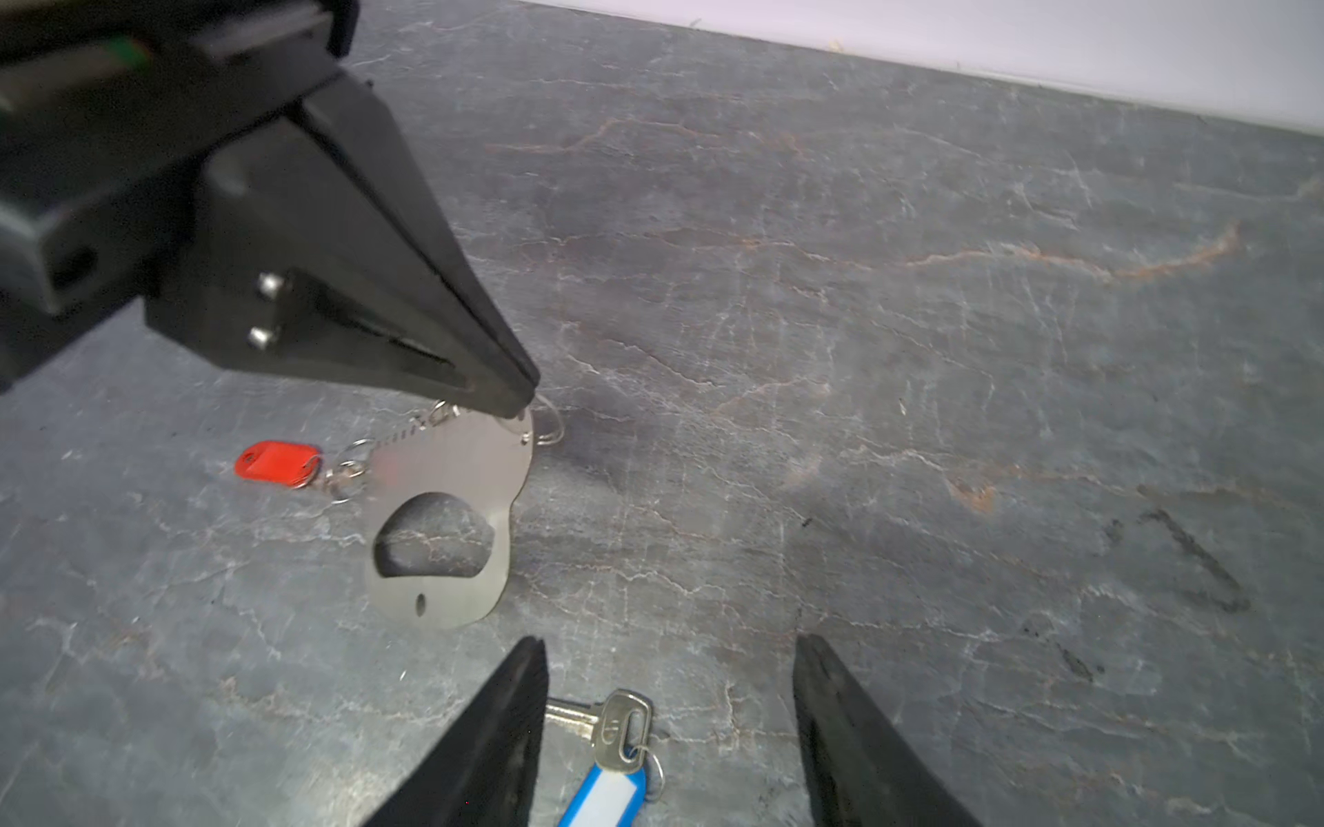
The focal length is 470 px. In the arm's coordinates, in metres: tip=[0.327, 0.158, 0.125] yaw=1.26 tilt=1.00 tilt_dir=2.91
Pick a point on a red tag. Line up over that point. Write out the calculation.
Red tag: at (276, 462)
Where the gripper would land: (697, 673)
Error right in the picture ≈ -0.232 m
Error up in the picture ≈ 0.100 m
Picture right, in the arm's axes = (cos(yaw), sin(yaw)) = (cos(1.26), sin(1.26)) = (0.306, 0.952)
Picture up, in the arm's axes = (-sin(yaw), cos(yaw)) = (-0.952, 0.306)
Move = error right × picture right + error up × picture up = -0.232 × (0.306, 0.952) + 0.100 × (-0.952, 0.306) = (-0.166, -0.190) m
New position = tip + move = (0.327, 0.158) + (-0.166, -0.190) = (0.161, -0.032) m
Length of the move = √((-0.166)² + (-0.190)²) = 0.252 m
Lined up already (within 0.02 m)? 0.252 ≥ 0.02, so no
